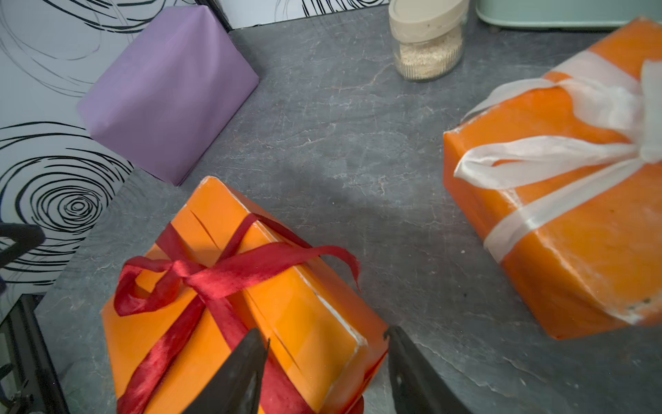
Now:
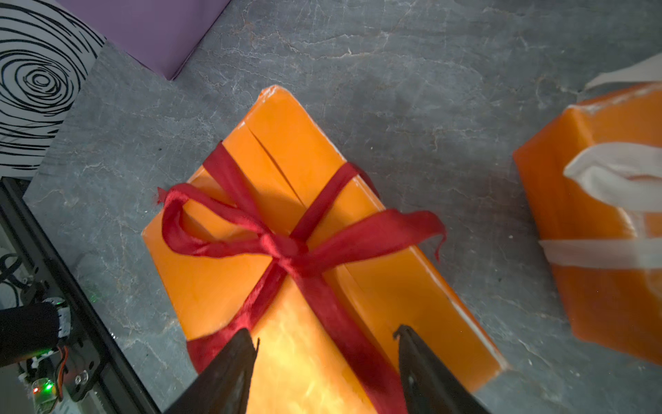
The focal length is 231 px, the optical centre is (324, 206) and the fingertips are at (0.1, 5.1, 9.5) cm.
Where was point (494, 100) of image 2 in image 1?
[419, 149]
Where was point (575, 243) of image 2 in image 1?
[494, 233]
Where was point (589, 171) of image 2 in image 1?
[464, 168]
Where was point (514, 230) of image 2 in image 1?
[464, 245]
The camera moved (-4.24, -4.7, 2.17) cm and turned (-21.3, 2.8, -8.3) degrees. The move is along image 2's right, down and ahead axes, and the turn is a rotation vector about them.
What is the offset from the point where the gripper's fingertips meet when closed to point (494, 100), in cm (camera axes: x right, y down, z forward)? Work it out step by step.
Match in image 1: (419, 149)
Lens distortion: small
Without the rotation = (419, 149) rotated by (21.3, -2.8, 8.3) degrees = (436, 63)
Parallax in x = 436 − 494 = -58 px
Pixels from centre = 436 − 324 = 112 px
Depth = (focal length × move right − pixels from centre × move ahead) ÷ parallax = (231 × (-4.24) − 112 × 2.17) ÷ (-58) = (-979.44 − 243.04) ÷ (-58) = -1222.48 ÷ (-58) = 21.1 cm
Right of the camera ≈ 15.6 cm
Down from the camera ≈ -9.0 cm
From the fingertips = (right, down, depth) − fingertips = (15.6, -9.0, 21.1) − (0.1, 5.1, 9.5) = (15.5, -14.1, 11.6) cm
Between the fingers? no
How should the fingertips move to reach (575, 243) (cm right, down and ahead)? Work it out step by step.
Match in image 1: (494, 233)
Lens distortion: small
Without the rotation = (494, 233) rotated by (21.3, -2.8, 8.3) degrees = (479, 170)
Parallax in x = 479 − 575 = -96 px
Pixels from centre = 479 − 324 = 155 px
Depth = (focal length × move right − pixels from centre × move ahead) ÷ parallax = (231 × (-4.24) − 155 × 2.17) ÷ (-96) = (-979.44 − 336.35) ÷ (-96) = -1315.79 ÷ (-96) = 13.7 cm
Right of the camera ≈ 15.0 cm
Down from the camera ≈ 2.1 cm
From the fingertips = (right, down, depth) − fingertips = (15.0, 2.1, 13.7) − (0.1, 5.1, 9.5) = (14.9, -3.0, 4.2) cm
Between the fingers? no
